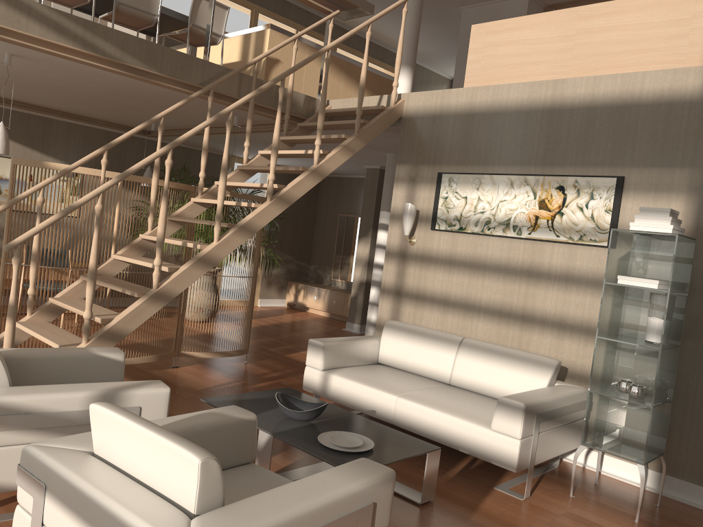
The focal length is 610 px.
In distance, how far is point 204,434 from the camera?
2348 millimetres

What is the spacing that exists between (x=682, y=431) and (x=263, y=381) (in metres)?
3.26

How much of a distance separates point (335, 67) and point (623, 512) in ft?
19.5

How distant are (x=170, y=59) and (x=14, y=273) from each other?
93.9 inches

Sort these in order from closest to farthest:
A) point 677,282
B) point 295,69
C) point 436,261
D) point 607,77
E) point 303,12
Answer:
point 677,282
point 607,77
point 295,69
point 436,261
point 303,12

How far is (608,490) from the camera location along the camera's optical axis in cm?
377

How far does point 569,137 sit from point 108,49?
3466 millimetres

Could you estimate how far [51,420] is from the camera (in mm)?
2500

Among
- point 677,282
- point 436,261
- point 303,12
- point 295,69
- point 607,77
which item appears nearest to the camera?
point 677,282

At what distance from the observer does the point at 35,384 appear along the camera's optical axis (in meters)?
3.09

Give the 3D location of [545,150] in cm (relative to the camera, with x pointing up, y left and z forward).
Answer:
(84, -144, 451)

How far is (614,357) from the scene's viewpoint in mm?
3806

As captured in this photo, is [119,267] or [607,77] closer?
[607,77]

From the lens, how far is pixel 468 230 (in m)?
4.91

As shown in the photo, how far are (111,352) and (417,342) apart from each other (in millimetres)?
2234

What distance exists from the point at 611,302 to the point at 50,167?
400 centimetres

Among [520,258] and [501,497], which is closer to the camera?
[501,497]

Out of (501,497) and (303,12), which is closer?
(501,497)

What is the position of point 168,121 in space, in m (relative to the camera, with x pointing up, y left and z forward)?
(1.72, 2.21, 7.34)

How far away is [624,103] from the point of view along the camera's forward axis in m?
4.13

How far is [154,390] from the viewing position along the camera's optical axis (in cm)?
276

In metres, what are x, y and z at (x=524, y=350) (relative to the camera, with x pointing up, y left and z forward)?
(-0.65, -1.29, 4.54)

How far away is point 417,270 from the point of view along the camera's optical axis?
17.3 ft
